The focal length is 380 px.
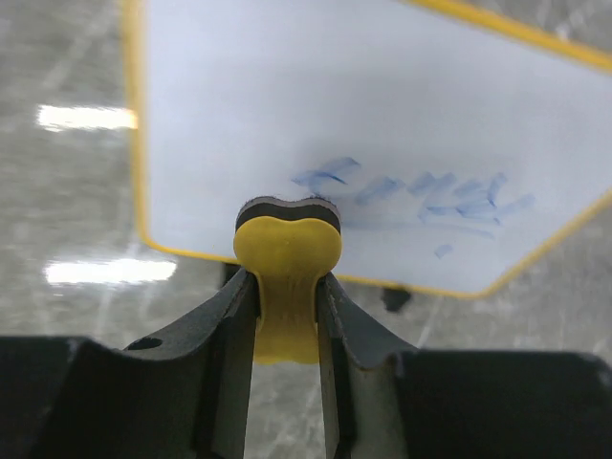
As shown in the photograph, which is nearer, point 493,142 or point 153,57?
point 153,57

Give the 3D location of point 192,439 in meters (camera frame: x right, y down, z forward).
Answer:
(-0.020, 0.037, 0.067)

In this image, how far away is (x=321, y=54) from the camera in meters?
0.17

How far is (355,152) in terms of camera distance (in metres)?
0.21

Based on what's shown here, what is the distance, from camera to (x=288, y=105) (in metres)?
0.19

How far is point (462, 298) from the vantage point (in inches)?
14.59

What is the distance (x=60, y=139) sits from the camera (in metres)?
0.27

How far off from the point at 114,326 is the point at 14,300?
0.07 m

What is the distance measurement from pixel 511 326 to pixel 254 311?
35.9cm

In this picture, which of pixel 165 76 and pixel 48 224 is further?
pixel 48 224

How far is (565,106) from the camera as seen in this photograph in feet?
0.63

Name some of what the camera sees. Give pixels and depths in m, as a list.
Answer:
- scribbles (421, 190): 0.238 m
- yellow block (287, 257): 0.128 m
- board (382, 105): 0.191 m

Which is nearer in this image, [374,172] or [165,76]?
[165,76]

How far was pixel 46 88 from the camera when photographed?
264 mm

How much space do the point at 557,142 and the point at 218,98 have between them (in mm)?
189

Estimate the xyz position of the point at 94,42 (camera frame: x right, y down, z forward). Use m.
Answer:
(-0.150, -0.135, 0.264)

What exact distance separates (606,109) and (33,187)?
371 millimetres

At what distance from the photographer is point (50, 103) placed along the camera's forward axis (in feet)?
0.87
